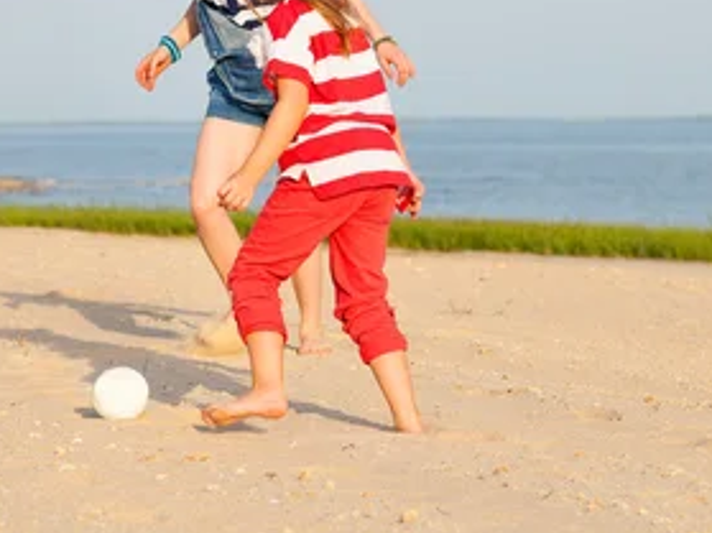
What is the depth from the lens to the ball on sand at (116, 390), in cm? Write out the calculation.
Edge pixels: (91, 393), (149, 393)
Actual size parallel to the image plane ≈ 19.8 cm
Size in pixels = 149 - 91 = 58 px
Focal length ≈ 1600 px
Distance = focal length × actual size / size in pixels = 1600 × 19.8 / 58 = 546.2 cm
